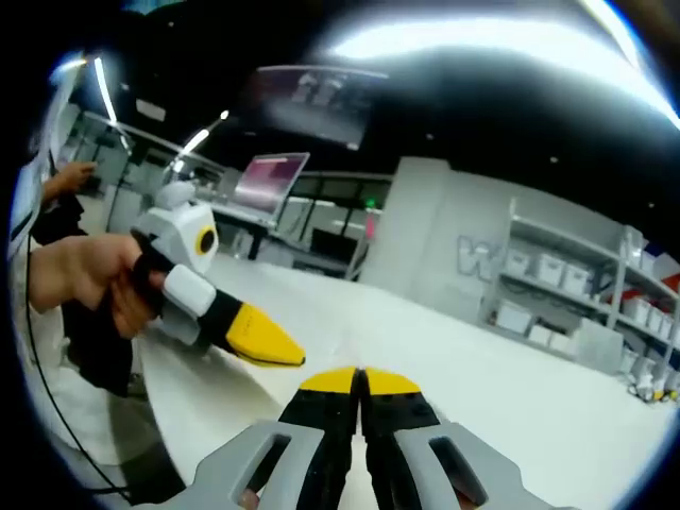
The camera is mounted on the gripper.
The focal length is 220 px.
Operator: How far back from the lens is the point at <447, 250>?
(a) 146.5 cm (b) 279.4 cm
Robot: (b)
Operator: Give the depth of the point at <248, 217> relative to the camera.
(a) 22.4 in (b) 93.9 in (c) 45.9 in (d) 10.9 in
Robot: (a)
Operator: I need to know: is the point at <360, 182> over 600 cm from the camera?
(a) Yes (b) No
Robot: (b)
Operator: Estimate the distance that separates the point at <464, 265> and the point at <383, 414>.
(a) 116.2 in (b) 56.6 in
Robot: (a)
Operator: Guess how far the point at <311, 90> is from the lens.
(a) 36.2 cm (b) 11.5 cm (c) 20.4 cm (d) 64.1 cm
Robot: (d)
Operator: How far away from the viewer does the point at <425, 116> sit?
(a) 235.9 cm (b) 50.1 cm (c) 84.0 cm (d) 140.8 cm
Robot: (a)
